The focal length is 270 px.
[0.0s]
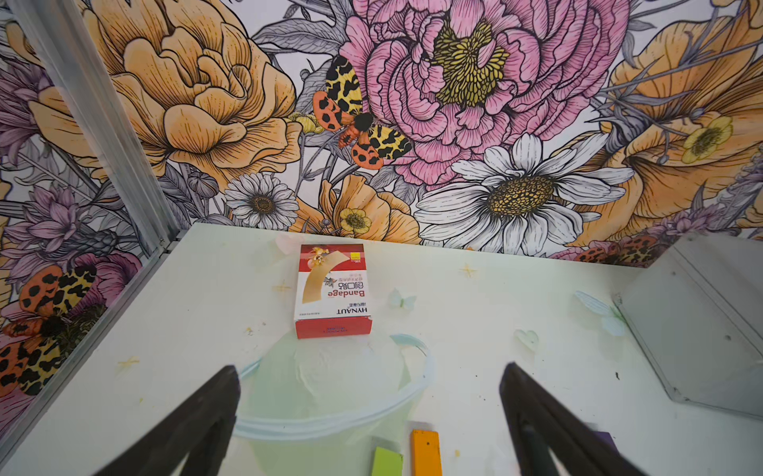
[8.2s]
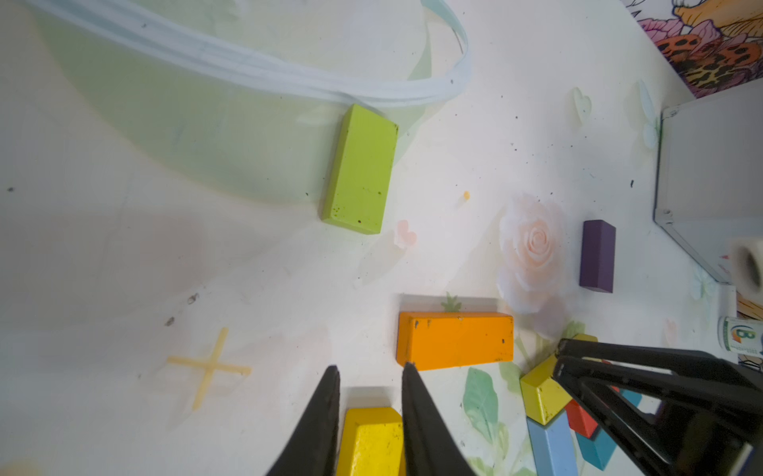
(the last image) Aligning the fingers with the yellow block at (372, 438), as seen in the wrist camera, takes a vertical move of 6.2 cm down.
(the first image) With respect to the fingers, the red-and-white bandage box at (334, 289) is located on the left.
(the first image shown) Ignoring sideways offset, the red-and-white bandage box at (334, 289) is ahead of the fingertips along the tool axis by 24.2 cm.
